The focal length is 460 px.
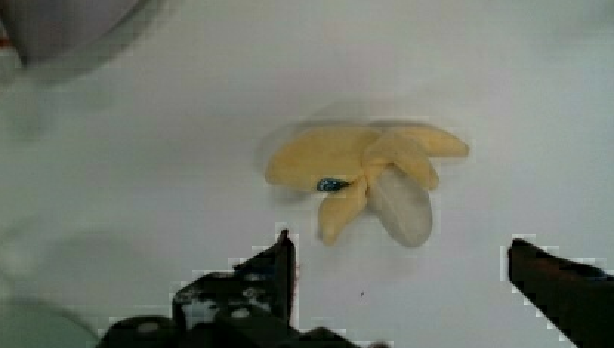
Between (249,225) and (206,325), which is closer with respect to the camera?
(206,325)

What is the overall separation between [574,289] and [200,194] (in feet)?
0.733

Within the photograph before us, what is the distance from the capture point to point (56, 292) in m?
0.295

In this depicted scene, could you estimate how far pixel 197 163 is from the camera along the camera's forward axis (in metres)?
0.300

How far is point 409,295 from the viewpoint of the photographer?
0.284m

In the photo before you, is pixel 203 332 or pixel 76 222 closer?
pixel 203 332

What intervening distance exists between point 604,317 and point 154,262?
250 mm

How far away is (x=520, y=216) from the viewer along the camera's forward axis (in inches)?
11.33

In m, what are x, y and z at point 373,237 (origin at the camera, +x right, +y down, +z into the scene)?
(0.042, 0.040, 0.290)

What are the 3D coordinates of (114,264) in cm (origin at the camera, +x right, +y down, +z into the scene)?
(-12.3, 5.8, 29.5)

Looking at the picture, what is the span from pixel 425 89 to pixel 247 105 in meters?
0.118

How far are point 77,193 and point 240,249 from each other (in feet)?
0.372

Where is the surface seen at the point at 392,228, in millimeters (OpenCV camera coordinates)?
(54, 35, 289)

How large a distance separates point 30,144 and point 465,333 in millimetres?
306

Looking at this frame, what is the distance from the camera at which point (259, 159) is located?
29.9 centimetres

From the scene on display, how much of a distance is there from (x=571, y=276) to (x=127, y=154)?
26.3cm

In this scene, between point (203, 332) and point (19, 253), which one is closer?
point (203, 332)

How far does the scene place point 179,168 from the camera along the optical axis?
30.0 centimetres

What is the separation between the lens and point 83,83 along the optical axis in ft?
1.019

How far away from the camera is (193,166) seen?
30.0 centimetres

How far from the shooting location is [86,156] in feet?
0.998
